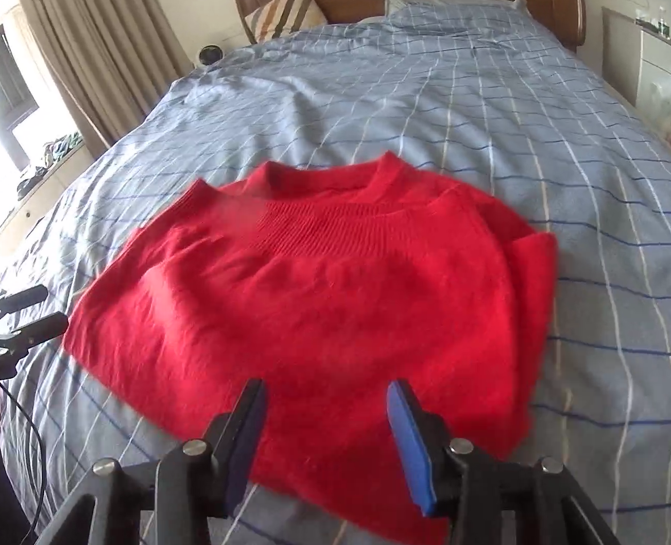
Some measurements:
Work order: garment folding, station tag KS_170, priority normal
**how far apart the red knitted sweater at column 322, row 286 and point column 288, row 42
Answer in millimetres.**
around 1250 mm

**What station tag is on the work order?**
The station tag is KS_170.

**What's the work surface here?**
It's a bed with a checked cover.

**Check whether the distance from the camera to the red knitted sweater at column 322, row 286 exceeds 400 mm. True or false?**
false

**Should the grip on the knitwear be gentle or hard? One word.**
Gentle

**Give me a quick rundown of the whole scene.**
A red knit sweater is lying partly folded on a bed with a blue-grey checked cover. Dark gripper fingers come in from the bottom edge, and another gripper shows at the left. There's a striped pillow by the wooden headboard, and a beige curtain beside a window on the left.

